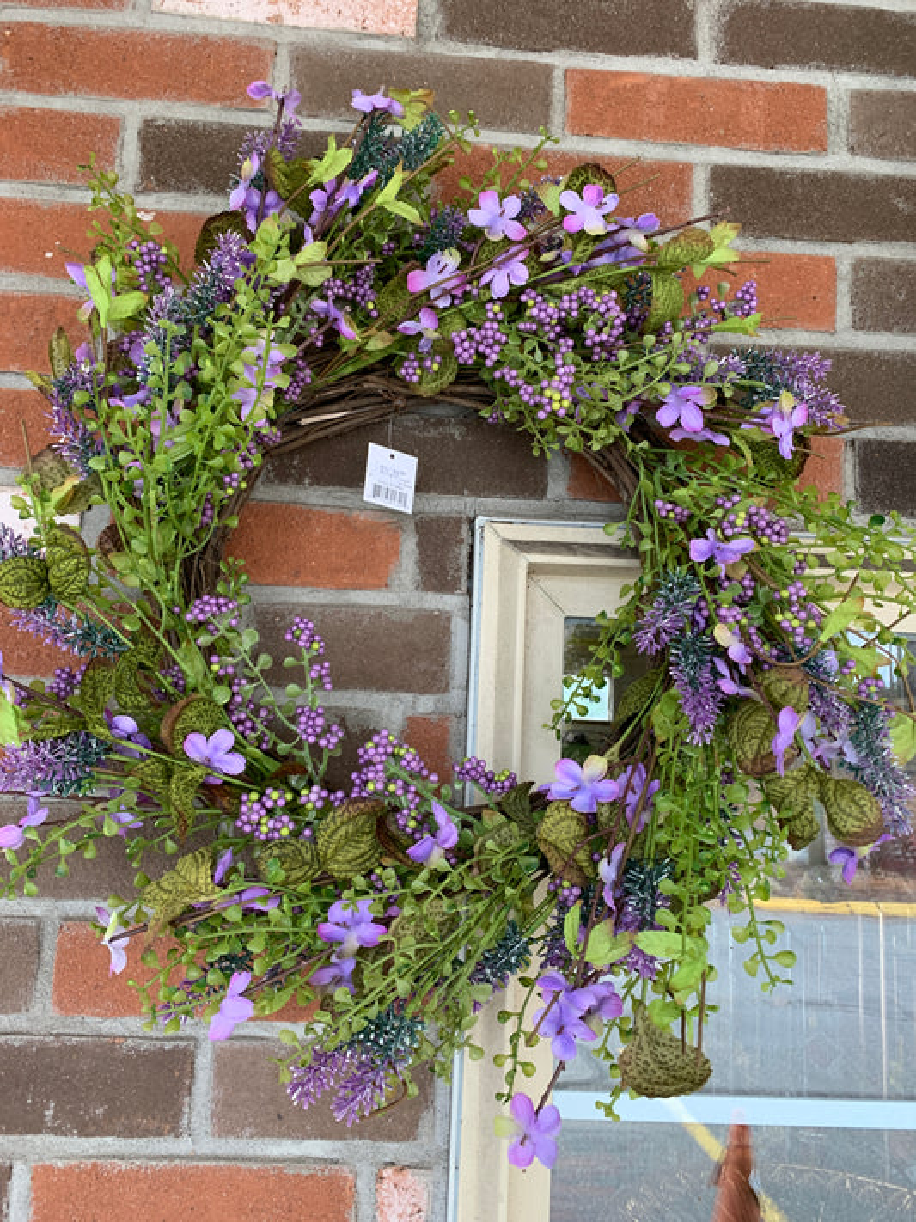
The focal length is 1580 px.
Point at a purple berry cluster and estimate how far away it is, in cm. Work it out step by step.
Location: (389, 784)
Endpoints: (370, 739), (420, 824)
Apparent size = √((420 − 370)² + (824 − 739)²) = 99 px
Physical size ≈ 6.7 cm
Distance = focal length × physical size / apparent size = 1580 × 6.7 / 99 = 106.9 cm
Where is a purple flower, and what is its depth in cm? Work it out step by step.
Location: (562, 1014)
Endpoints: (555, 971), (571, 1059)
Apparent size = √((571 − 555)² + (1059 − 971)²) = 89 px
Physical size ≈ 6.0 cm
Distance = focal length × physical size / apparent size = 1580 × 6.0 / 89 = 106.5 cm
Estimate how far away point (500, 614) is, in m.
1.22
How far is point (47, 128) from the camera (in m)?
1.22
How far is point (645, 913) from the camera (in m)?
1.06
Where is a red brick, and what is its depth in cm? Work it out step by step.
Location: (695, 110)
Endpoints: (567, 100), (825, 121)
Apparent size = √((825 − 567)² + (121 − 100)²) = 259 px
Physical size ≈ 20.7 cm
Distance = focal length × physical size / apparent size = 1580 × 20.7 / 259 = 126.3 cm
